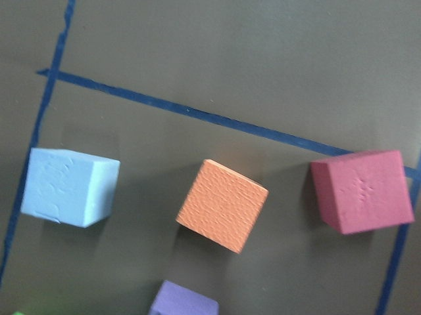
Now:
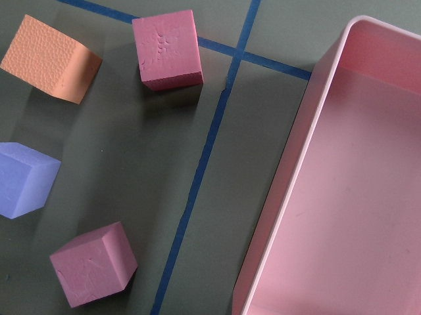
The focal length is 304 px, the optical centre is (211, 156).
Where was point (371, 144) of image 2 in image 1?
out of view
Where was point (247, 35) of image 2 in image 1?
out of view
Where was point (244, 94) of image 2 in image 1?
out of view
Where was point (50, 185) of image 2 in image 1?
out of view
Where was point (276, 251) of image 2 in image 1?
out of view
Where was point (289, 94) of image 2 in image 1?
out of view
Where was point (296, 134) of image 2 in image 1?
out of view
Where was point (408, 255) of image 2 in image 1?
out of view
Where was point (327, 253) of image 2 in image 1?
out of view
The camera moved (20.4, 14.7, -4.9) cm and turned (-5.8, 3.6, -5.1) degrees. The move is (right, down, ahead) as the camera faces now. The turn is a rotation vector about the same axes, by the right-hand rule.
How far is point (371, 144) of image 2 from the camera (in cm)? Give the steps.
In image 1: out of view, so can't triangulate
Estimated depth ~ 35.6 cm
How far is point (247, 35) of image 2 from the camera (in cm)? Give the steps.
In image 1: out of view, so can't triangulate
Estimated depth ~ 35.4 cm
